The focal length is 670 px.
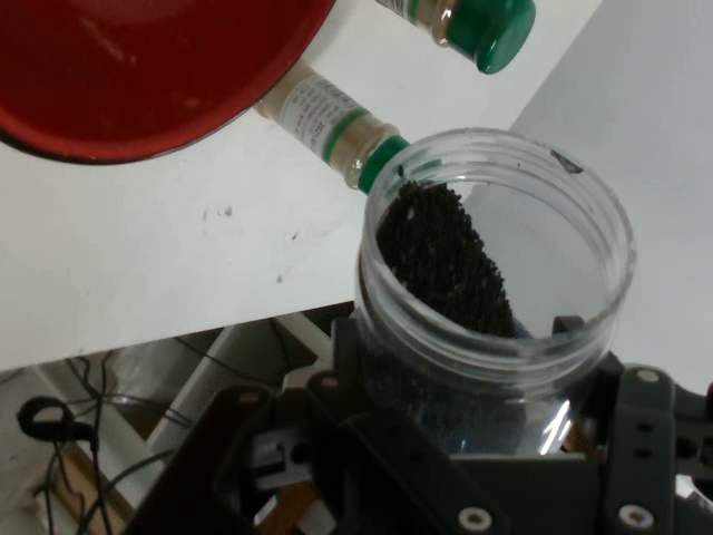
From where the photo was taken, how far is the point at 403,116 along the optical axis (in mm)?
510

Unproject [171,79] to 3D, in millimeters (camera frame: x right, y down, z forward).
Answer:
(-66, -67, 242)

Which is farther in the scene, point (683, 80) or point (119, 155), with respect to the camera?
point (683, 80)

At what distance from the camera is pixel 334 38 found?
37.9cm

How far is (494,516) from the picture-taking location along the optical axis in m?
0.091

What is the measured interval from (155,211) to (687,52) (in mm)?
624

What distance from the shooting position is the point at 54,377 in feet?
2.659

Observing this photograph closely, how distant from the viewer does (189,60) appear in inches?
9.72

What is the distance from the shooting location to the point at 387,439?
0.361 feet

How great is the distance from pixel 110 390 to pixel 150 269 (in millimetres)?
1183

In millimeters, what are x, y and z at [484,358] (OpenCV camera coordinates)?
(27, 20, 144)

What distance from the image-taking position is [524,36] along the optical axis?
0.305 m

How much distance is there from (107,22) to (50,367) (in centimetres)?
68.1

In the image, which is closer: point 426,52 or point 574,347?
point 574,347

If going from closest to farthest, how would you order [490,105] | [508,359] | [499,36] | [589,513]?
[589,513] < [508,359] < [499,36] < [490,105]

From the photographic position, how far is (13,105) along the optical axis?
0.188 m

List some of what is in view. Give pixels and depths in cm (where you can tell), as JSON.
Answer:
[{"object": "red bowl", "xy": [144, 71], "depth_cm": 23.7}, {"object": "grains", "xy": [446, 262]}]

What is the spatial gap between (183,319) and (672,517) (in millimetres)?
398
